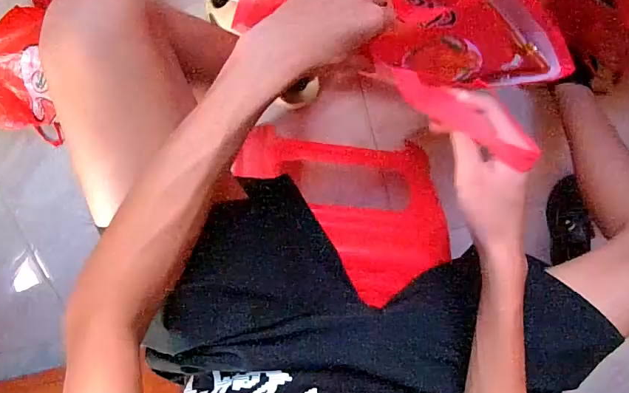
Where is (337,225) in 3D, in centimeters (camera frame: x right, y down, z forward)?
(2.8, 3.6, 57.2)

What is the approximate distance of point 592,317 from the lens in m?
0.476

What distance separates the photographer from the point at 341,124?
2.755 feet

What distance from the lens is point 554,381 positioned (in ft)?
1.582

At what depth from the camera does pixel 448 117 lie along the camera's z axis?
0.381 metres

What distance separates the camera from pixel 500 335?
0.370 meters

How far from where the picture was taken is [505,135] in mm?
367

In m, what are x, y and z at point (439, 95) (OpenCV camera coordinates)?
(0.108, -0.091, 0.387)

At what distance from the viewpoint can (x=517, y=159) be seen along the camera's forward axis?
1.183ft

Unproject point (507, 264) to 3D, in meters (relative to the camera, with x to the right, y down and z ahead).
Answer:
(0.166, 0.056, 0.364)

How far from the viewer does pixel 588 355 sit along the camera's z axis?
0.466 metres

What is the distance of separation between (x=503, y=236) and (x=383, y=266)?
0.234 meters

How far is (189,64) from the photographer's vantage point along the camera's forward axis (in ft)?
1.329
